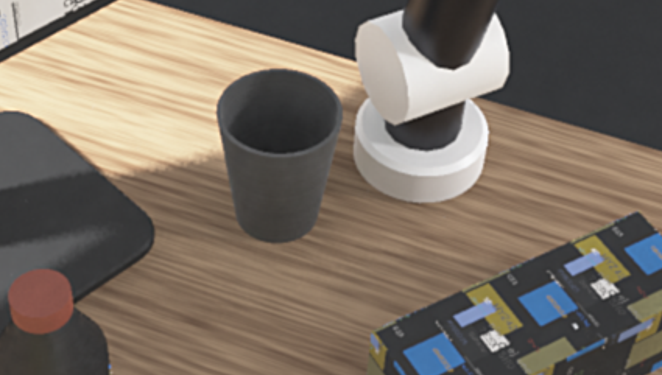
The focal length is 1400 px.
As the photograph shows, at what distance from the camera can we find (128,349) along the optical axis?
2.883 feet

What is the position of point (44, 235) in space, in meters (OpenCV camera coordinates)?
(-0.186, 0.031, 0.924)

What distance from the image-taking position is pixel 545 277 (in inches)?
33.12

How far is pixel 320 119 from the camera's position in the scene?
0.923 m

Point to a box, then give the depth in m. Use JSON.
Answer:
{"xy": [531, 346], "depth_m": 0.807}

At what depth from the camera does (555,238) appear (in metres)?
0.955

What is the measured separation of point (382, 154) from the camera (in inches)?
37.51

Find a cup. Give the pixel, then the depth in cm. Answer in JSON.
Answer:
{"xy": [278, 126], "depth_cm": 94.3}

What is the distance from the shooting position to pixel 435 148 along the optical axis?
956 millimetres

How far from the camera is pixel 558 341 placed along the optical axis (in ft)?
2.656

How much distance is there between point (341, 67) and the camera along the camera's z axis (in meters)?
1.060
